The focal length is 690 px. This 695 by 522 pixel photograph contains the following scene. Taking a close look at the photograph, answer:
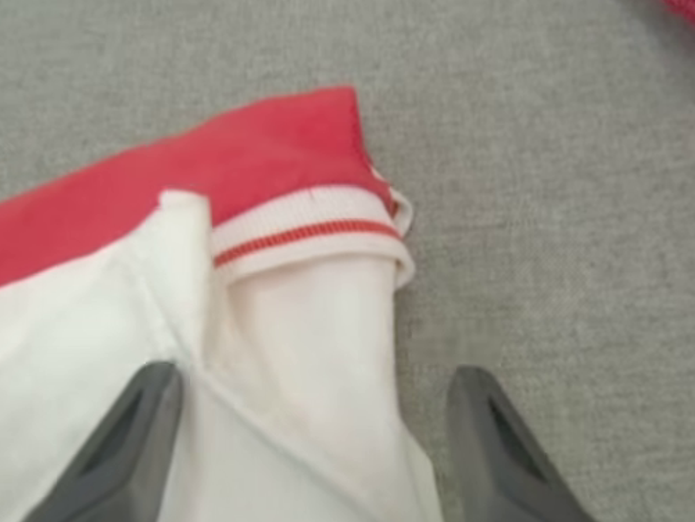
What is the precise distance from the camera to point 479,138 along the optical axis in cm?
16.6

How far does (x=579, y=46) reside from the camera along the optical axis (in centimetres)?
17.9

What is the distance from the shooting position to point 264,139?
150mm

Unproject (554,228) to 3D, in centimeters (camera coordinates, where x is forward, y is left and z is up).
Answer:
(15.0, -4.5, 0.7)

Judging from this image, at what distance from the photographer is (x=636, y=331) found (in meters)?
0.135

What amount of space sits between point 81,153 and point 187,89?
1.33 inches

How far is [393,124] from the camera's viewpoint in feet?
0.562

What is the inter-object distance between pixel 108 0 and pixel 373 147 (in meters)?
0.114

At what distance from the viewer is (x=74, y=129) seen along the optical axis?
188 millimetres

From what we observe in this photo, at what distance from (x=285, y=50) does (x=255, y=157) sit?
60 millimetres

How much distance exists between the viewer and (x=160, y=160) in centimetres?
15.1

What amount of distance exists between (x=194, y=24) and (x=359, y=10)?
50 mm

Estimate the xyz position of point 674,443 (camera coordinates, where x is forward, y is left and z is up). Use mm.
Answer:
(124, -59, -33)

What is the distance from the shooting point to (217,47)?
198mm

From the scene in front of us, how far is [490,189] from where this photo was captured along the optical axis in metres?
0.157

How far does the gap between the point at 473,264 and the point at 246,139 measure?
5.6cm

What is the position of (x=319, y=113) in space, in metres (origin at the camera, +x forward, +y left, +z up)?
(0.157, 0.006, 0.033)

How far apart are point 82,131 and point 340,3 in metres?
0.082
